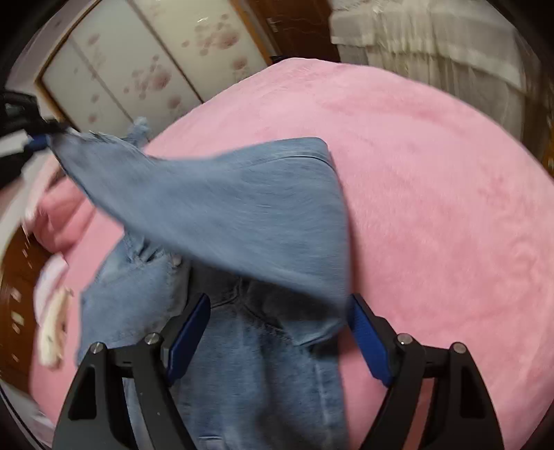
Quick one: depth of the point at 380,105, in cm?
27.7 cm.

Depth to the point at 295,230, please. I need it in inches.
5.6 in.

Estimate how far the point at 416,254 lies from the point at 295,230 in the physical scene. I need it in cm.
9.8 cm.

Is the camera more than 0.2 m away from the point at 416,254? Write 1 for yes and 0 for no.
0

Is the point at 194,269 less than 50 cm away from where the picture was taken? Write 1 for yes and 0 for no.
1

